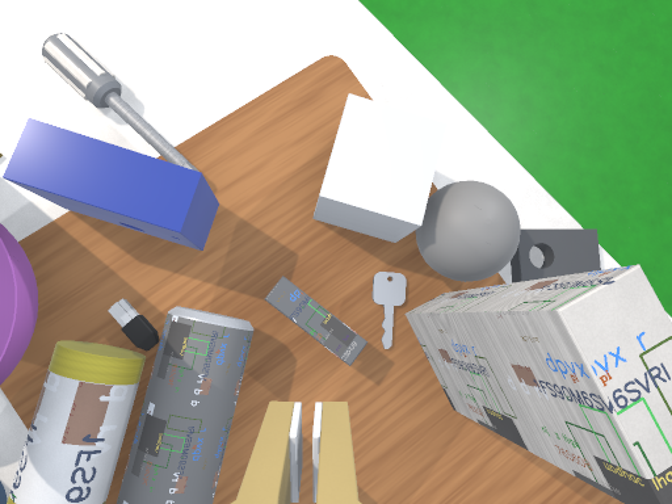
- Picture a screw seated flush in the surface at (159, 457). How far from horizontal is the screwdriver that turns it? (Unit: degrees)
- 78 deg.
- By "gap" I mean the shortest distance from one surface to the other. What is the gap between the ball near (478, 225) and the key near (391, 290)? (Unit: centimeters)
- 2.0 cm.
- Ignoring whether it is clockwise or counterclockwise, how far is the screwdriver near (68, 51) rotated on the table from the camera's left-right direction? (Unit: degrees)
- 43 deg.
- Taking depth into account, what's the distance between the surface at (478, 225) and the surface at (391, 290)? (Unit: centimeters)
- 8.2 cm.
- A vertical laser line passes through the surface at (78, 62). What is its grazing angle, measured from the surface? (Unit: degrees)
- 82 deg.
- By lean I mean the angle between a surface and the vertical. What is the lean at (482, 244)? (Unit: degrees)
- 65 deg.
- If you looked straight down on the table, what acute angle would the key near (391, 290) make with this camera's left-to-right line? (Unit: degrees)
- 86 deg.
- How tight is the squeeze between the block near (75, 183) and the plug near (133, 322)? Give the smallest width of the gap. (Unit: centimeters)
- 4.6 cm.
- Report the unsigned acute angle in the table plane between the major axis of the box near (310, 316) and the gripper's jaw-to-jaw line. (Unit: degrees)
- 37 deg.
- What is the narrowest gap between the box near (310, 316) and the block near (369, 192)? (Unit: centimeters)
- 4.8 cm.
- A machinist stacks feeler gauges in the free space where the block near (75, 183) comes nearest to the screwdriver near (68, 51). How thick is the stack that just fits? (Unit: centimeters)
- 0.6 cm.
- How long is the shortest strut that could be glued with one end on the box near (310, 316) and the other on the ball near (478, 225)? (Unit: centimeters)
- 6.5 cm.
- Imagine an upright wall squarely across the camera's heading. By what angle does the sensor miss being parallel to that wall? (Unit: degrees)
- 80 deg.
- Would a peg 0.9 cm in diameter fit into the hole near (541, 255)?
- Yes.
